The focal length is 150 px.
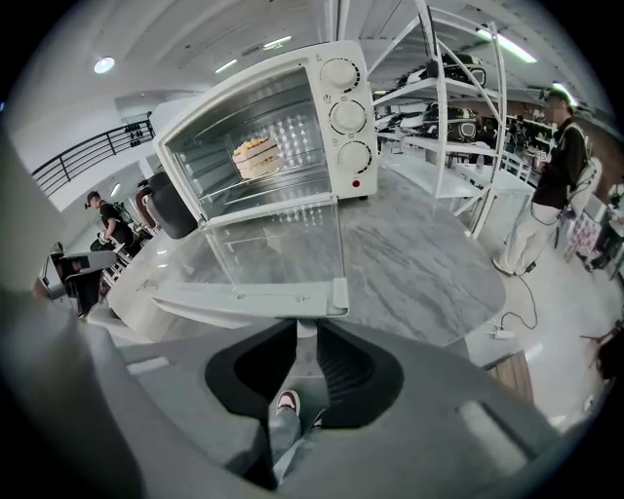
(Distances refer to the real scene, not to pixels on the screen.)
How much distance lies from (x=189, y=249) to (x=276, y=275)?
299 millimetres

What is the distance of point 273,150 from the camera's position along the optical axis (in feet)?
0.916

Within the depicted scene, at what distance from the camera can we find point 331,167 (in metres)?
0.227

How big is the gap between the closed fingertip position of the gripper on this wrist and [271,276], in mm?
98

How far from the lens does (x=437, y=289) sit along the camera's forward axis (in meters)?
0.121

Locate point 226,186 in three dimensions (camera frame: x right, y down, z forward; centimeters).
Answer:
(-25.4, -18.4, 40.2)

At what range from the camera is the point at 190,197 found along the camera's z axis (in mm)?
284

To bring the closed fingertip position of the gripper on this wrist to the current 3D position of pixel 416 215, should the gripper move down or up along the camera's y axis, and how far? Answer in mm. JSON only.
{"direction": "up", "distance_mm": 104}

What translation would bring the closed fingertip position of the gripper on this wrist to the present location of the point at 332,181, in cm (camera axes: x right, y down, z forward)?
(4.9, -16.7, 13.9)

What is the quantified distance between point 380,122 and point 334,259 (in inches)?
95.02

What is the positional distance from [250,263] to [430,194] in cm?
37.4

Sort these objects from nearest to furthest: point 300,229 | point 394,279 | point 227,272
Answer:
point 394,279, point 227,272, point 300,229

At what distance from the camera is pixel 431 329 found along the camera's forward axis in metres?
0.097

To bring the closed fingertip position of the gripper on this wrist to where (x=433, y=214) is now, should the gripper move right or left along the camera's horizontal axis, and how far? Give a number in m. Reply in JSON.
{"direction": "right", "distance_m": 0.216}

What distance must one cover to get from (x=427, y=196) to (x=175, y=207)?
65.9 centimetres

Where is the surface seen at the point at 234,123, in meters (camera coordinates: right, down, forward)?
(-0.197, -0.326, 0.298)

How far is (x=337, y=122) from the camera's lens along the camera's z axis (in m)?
0.175

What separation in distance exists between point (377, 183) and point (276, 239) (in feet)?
0.923

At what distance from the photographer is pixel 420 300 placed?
0.120 metres

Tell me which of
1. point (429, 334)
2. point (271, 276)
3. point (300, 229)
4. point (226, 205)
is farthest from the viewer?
point (226, 205)

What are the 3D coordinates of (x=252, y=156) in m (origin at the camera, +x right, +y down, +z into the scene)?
(-0.111, -0.175, 0.251)

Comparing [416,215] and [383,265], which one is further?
[416,215]

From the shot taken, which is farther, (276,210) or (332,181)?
(276,210)

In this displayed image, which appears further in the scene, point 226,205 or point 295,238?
point 226,205

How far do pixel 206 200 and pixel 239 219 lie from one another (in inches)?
4.89

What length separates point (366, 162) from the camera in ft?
0.684

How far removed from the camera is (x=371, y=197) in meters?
0.288
